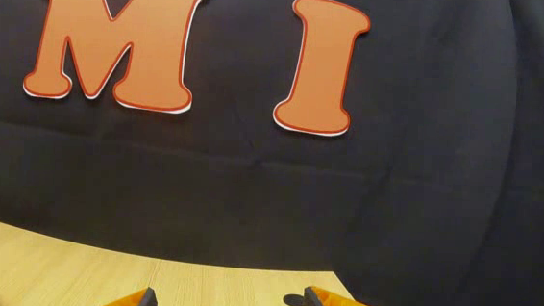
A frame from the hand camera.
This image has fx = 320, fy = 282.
How far is the tabletop at pixel (292, 301) to the spot at pixel (325, 149)? -> about 33.7 cm
Measure the straight-line distance from the spot at pixel (413, 93) to the spot at pixel (417, 245). -> about 40.5 cm
The tabletop at pixel (292, 301): more than 30 cm from the lens or not? -> yes
Range to the spot at pixel (385, 49)? -> about 56.1 cm
Compared to the spot at pixel (47, 297), how much farther from the lens is the spot at pixel (99, 0)? -> about 7.6 cm
